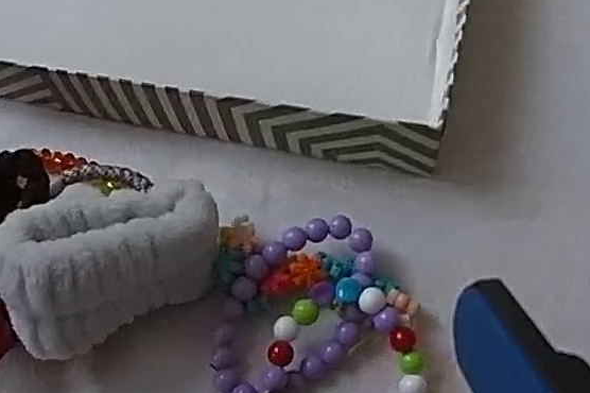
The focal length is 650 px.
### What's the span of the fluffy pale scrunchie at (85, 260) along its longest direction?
81 mm.

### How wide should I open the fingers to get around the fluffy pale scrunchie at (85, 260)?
53 mm.

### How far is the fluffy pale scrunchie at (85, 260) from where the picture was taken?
203 mm.

